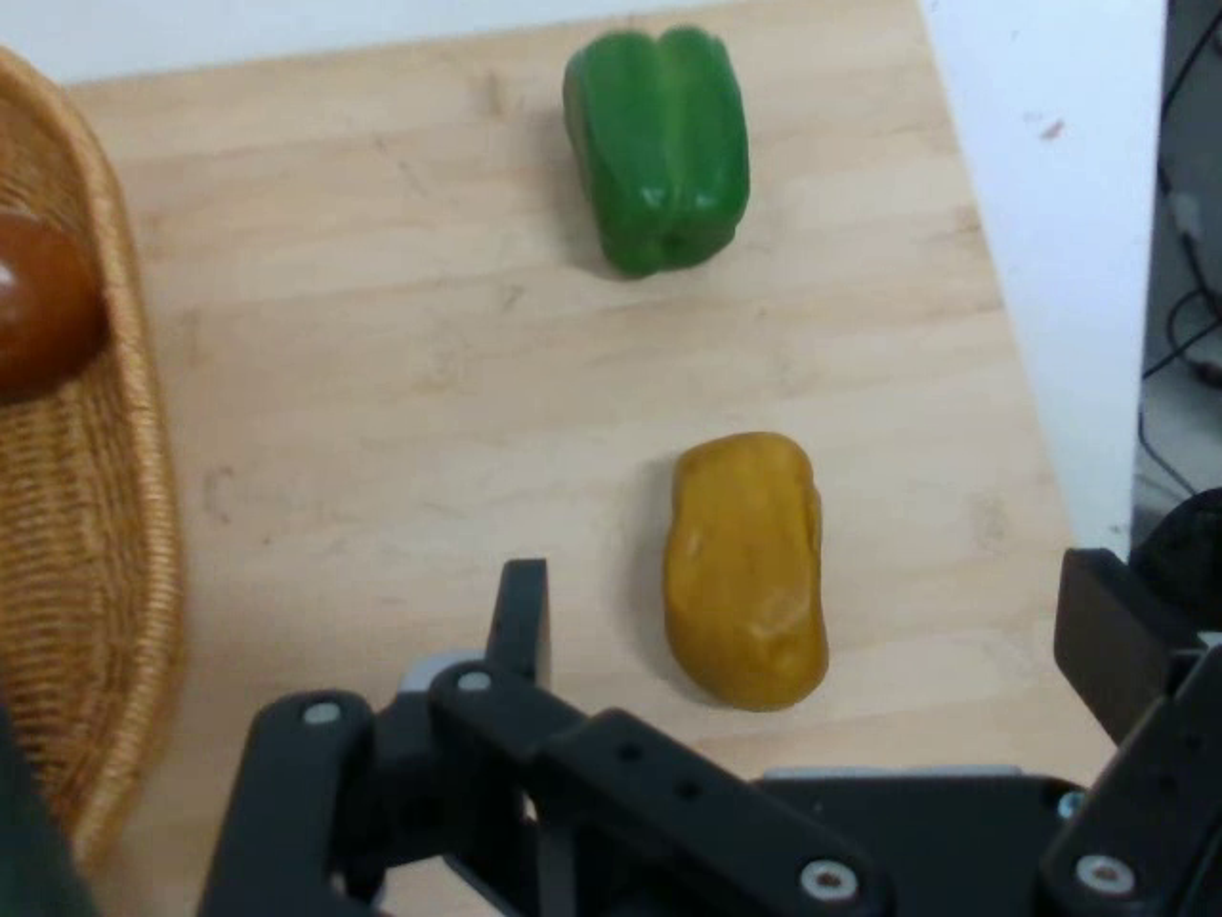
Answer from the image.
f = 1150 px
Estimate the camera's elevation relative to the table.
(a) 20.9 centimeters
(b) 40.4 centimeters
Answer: b
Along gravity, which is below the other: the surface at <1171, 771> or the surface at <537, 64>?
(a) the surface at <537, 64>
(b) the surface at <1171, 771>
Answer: a
